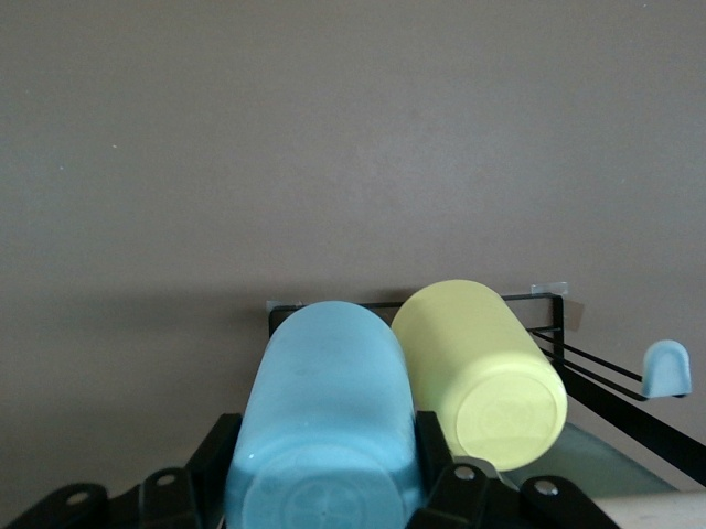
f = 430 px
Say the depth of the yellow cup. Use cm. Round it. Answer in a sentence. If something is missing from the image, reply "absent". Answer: Measured from the camera, the yellow cup is 18 cm away.
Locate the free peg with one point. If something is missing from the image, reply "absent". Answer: (667, 367)
